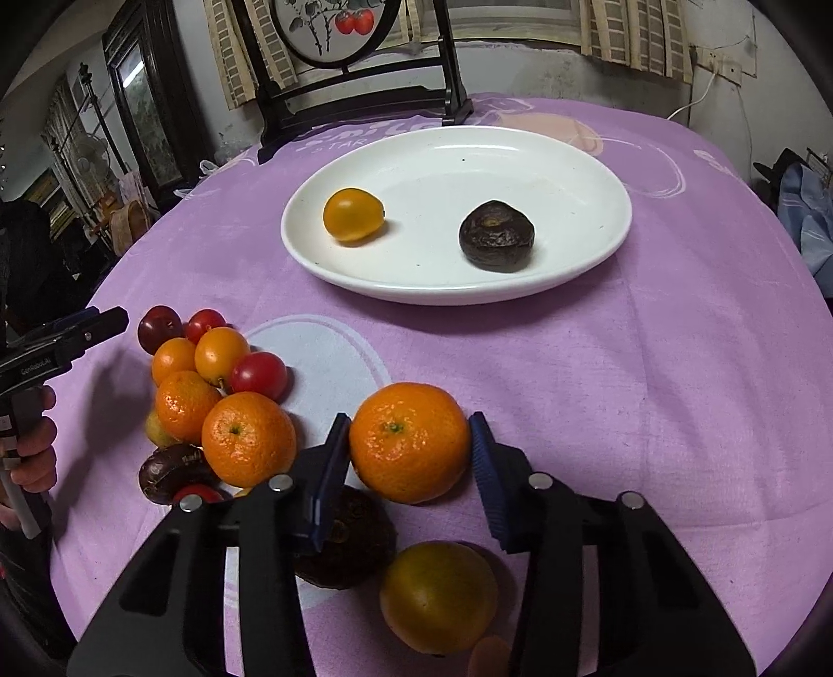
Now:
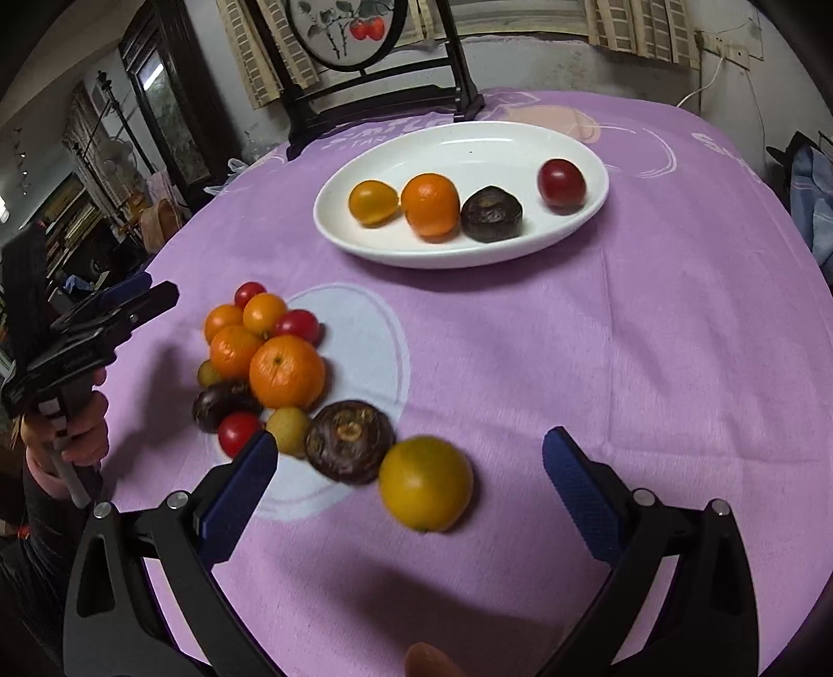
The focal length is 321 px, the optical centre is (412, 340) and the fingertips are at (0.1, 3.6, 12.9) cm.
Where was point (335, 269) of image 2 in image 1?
[306, 296]
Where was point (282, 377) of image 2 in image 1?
[242, 451]
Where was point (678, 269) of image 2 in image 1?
[705, 307]
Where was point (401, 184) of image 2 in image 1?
[386, 194]
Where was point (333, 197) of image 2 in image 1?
[306, 207]
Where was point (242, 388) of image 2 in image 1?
[195, 456]
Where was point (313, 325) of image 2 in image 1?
[279, 373]
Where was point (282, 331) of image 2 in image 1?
[241, 383]
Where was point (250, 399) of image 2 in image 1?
[206, 468]
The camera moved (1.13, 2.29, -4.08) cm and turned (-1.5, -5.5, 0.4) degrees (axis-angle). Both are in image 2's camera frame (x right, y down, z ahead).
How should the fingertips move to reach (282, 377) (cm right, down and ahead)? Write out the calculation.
In image 1: (242, 451)
Lens distortion: too large to triangulate
Estimated depth ≈ 15.9 cm
Right of the camera ≈ -6.8 cm
Down from the camera ≈ 1.9 cm
From the fingertips = (right, down, depth) - fingertips = (-6.8, 1.9, 15.9) - (0.1, 3.6, 12.9) = (-6.9, -1.7, 3.0) cm
Between the fingers? no
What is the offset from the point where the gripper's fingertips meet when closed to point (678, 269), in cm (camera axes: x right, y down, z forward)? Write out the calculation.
In image 1: (705, 307)
Lens distortion: too large to triangulate
Estimated depth ≈ 15.5 cm
Right of the camera ≈ 17.7 cm
Down from the camera ≈ -4.7 cm
From the fingertips = (right, down, depth) - fingertips = (17.7, -4.7, 15.5) - (0.1, 3.6, 12.9) = (17.6, -8.3, 2.6) cm
Between the fingers? no
